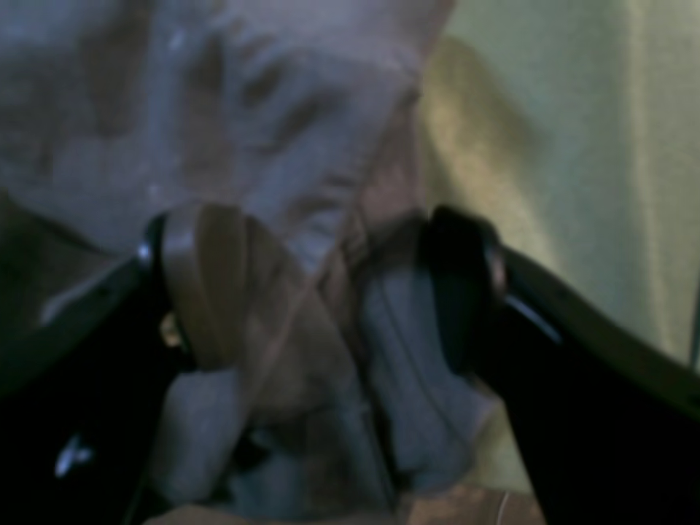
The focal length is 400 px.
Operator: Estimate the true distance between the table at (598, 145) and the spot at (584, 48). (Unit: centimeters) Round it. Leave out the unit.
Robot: 3
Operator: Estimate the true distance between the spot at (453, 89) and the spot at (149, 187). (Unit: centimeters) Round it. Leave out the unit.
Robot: 9
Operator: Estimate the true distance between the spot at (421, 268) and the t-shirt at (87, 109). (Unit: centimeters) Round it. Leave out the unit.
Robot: 9
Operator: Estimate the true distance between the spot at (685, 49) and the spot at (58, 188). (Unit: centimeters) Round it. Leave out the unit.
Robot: 17
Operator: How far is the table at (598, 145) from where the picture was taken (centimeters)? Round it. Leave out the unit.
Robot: 11
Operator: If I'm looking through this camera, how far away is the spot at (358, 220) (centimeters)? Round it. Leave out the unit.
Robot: 10
